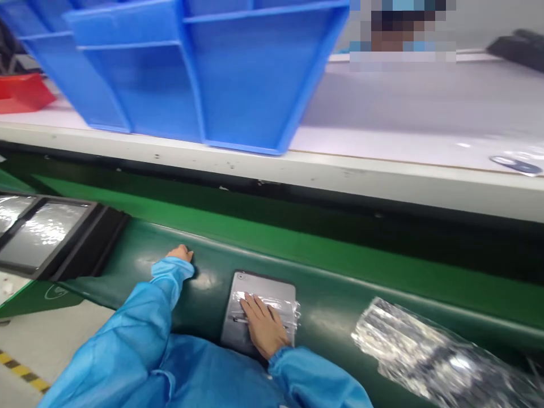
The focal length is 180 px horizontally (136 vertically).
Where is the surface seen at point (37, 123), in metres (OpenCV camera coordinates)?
(-0.471, -0.236, 0.218)

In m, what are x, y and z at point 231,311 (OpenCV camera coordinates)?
(-0.095, 0.362, 0.455)

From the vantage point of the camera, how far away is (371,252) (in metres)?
0.771

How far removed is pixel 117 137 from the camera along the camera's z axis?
0.716 feet

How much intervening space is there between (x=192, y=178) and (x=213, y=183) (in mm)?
101

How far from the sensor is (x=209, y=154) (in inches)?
9.38

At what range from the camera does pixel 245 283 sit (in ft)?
1.693

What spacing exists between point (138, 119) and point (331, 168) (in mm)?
269

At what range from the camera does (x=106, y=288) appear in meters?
0.392

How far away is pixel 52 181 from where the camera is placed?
0.673 metres

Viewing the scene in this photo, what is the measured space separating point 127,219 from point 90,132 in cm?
45.5

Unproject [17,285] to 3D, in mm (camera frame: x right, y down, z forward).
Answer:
(-1067, 498, 416)

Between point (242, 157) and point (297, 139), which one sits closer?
point (242, 157)

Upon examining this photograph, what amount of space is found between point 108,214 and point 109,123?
16.12 inches

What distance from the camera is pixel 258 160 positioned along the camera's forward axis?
242 millimetres

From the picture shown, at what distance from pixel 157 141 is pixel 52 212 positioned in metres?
0.954

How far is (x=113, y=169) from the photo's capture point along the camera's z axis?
716mm

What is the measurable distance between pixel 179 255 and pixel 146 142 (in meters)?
0.424

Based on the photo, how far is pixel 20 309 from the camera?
1.595 feet
